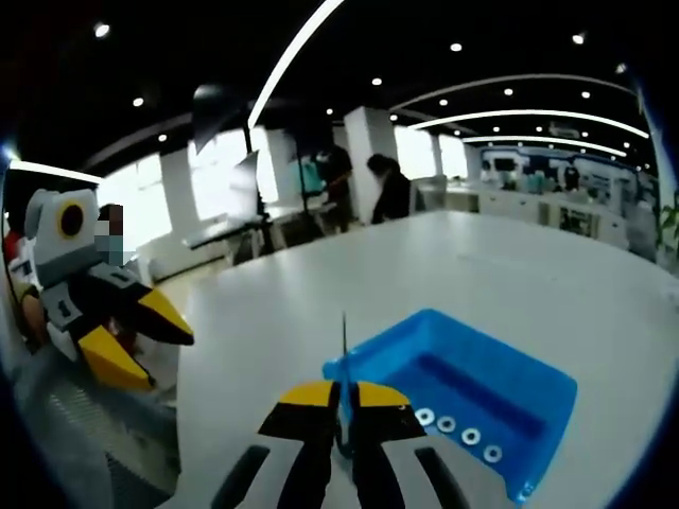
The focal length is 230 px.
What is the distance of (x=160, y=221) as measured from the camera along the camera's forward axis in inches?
109.80

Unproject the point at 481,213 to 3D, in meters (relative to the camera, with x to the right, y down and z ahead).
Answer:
(1.608, -0.672, 2.183)

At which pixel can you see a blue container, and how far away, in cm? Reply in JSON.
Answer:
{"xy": [483, 387], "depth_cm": 15.3}

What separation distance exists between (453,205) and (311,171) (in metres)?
2.187

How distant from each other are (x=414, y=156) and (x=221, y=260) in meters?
4.441

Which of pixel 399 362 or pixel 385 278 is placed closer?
pixel 399 362

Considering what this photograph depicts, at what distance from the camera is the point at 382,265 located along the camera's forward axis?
0.482 m

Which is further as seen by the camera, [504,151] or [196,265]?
[504,151]

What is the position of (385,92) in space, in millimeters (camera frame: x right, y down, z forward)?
(714, -2944, 2778)

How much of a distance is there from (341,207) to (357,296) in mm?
2074

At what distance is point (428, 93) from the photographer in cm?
265.2

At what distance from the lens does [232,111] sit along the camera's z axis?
550 millimetres

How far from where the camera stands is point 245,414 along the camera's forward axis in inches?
6.76

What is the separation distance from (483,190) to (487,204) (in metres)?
0.174

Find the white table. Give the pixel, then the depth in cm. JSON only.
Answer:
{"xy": [319, 308], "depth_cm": 35.1}

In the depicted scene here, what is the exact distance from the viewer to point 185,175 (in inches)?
110.74

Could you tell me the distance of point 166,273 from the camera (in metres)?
3.069

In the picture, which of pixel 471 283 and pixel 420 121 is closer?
pixel 471 283

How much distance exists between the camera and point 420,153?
436.7 centimetres
